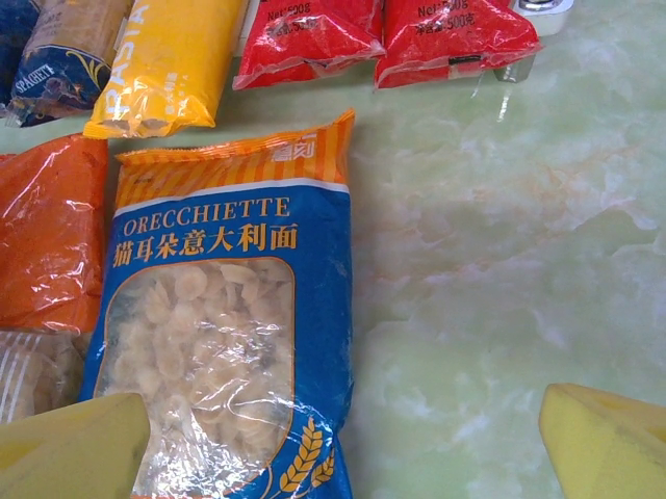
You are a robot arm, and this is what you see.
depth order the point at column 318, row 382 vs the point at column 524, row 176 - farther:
point at column 524, row 176
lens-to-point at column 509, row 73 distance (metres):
0.295
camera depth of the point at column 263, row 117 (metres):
0.329
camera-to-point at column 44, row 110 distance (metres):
0.266
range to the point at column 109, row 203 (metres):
0.313
